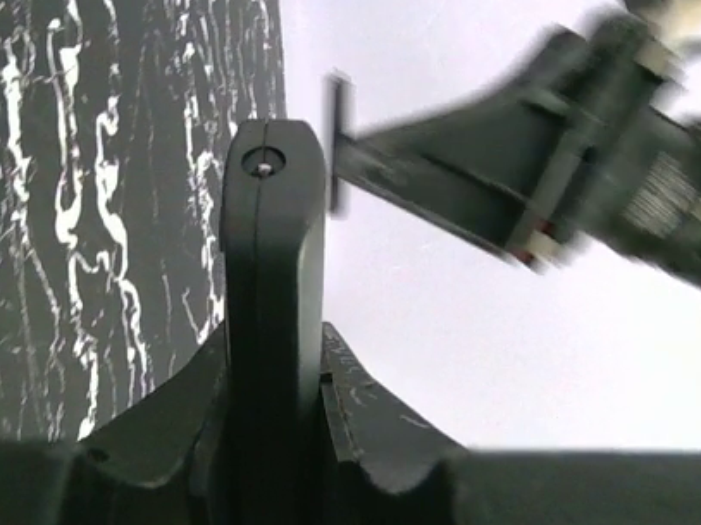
Operator: What depth does the camera see the spot at (x=241, y=470) at, in m? Digits only.
Robot: 0.092
Operator: How much distance separates the camera from the spot at (x=645, y=432), in m? Digits only.
Robot: 0.785
Operator: Find the distance between the spot at (x=641, y=236) and the camera. Report lengths in m. Digits only.
Robot: 0.282
Operator: Which one is deeper in the image, the spot at (x=655, y=405) or the spot at (x=440, y=193)?
Robot: spot at (x=655, y=405)
Operator: Distance from the spot at (x=645, y=432) to the spot at (x=440, y=193), in m? Digits only.
Robot: 0.628
